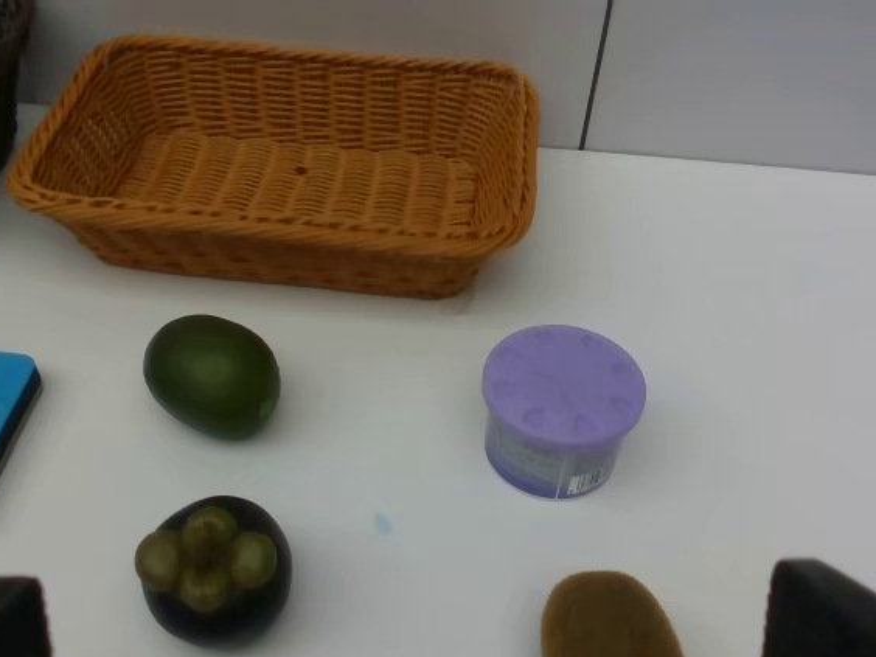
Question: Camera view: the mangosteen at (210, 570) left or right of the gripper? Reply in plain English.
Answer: The mangosteen at (210, 570) is positioned to the gripper's left.

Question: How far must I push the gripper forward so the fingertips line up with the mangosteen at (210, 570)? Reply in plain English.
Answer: Along the tool axis, the mangosteen at (210, 570) sits beyond the tool tip by 22.0 cm.

